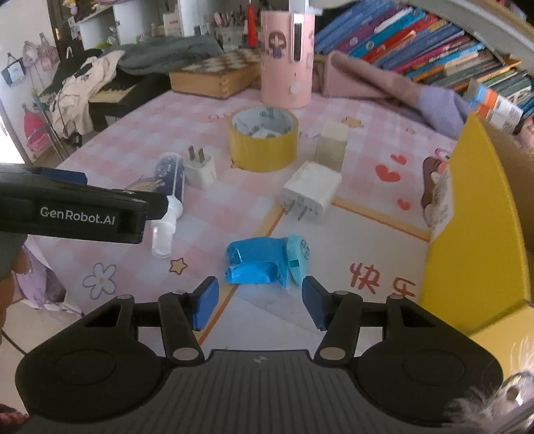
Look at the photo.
Q: How broad is the yellow tape roll at pixel <275, 147>? Reply in plain English.
A: The physical width of the yellow tape roll at pixel <275, 147> comes out to 76 millimeters.
Q: What's the distance from my viewpoint to the chessboard box at pixel <225, 83>? Reply in plain English.
A: The chessboard box at pixel <225, 83> lies at roughly 392 millimeters from the camera.
Q: What's the distance to the white plug at pixel <199, 171> from the camera position? Reply in plain English.
A: The estimated depth of the white plug at pixel <199, 171> from the camera is 245 millimeters.
